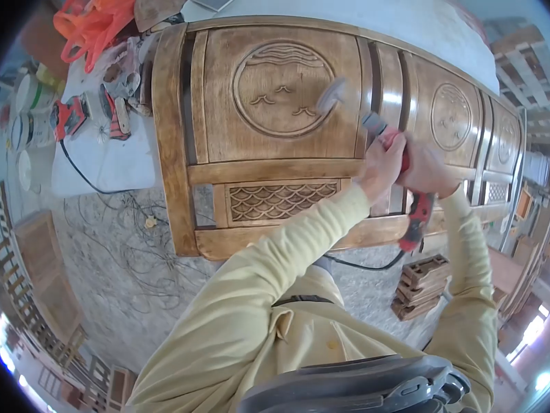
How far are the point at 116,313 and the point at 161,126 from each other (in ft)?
6.618

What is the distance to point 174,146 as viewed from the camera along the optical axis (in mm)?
437

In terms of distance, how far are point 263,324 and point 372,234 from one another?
45.6 centimetres

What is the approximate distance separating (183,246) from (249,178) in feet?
0.799

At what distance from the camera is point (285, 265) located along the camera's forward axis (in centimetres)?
27.7

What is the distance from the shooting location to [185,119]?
0.429 metres

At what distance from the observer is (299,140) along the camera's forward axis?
47.1cm

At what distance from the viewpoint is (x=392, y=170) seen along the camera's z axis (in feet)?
1.055

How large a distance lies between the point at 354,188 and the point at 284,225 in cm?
12.7

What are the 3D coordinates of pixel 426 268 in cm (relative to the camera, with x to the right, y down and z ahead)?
(131.0, 55.0, 144.0)

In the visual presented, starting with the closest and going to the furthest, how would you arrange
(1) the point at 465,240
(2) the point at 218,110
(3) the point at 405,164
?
(1) the point at 465,240 → (3) the point at 405,164 → (2) the point at 218,110

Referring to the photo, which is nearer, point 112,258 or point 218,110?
point 218,110

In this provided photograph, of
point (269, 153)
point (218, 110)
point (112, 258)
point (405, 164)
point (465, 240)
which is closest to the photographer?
point (465, 240)

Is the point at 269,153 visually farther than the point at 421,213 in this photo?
Yes

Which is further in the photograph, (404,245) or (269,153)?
(269,153)

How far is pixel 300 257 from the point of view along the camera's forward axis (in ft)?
0.949

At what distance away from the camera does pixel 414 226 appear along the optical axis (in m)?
0.349

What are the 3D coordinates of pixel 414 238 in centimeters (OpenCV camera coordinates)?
(27.5, 6.4, 34.9)

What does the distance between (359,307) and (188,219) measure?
168.0 cm

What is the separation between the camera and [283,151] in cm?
47.9

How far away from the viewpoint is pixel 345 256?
1.449 metres

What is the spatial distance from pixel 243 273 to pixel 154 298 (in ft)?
5.261

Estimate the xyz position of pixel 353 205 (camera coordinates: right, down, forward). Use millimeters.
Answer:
(124, -2, 320)
